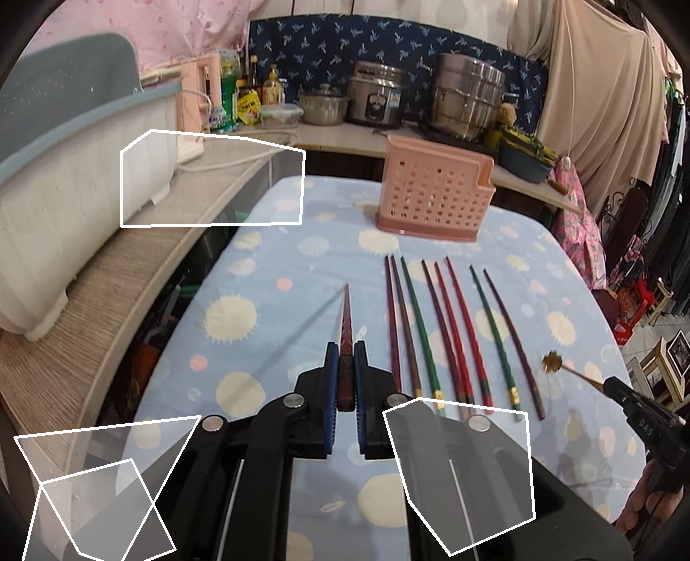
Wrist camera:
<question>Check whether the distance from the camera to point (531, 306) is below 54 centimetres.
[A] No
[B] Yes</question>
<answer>B</answer>
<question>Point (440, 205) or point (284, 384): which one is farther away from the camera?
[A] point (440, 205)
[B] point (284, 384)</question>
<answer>A</answer>
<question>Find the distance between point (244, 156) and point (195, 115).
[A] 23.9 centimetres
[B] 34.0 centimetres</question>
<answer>A</answer>
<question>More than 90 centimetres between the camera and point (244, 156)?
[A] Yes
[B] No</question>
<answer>B</answer>
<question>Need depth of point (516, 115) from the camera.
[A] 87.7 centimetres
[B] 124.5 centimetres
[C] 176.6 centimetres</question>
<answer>A</answer>
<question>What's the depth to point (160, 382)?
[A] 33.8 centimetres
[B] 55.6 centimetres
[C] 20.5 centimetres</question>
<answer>C</answer>
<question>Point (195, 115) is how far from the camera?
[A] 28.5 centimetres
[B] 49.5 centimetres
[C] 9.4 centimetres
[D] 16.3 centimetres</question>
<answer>B</answer>
